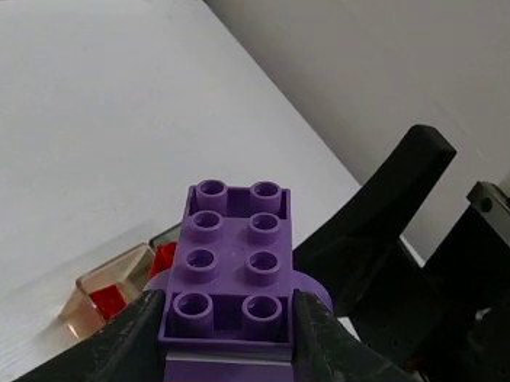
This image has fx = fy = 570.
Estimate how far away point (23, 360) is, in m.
0.456
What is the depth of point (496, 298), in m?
0.226
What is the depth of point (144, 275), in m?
0.527
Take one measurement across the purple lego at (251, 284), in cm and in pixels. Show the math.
Actual span: about 5.0 cm
Edges: (150, 282), (321, 286)
Span in the image = sqrt((321 - 150)^2 + (286 - 282)^2) = 171 px
